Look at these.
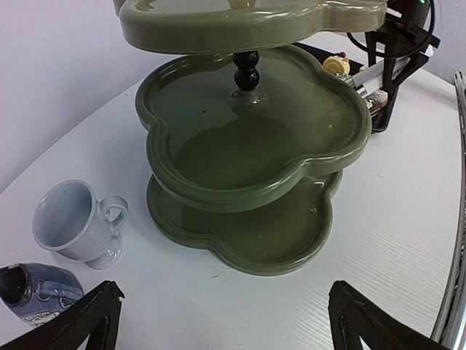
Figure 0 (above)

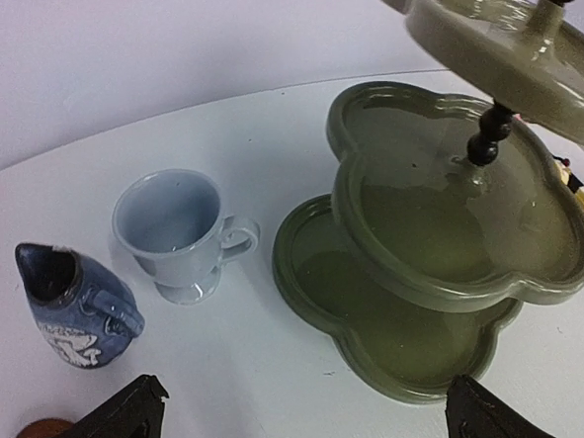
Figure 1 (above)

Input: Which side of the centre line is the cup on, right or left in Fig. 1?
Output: left
